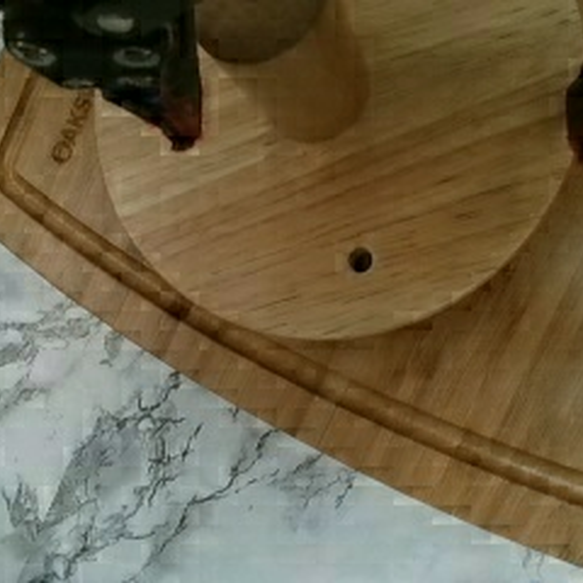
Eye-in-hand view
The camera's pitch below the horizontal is 75 deg.
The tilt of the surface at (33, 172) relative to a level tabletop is 1 deg.
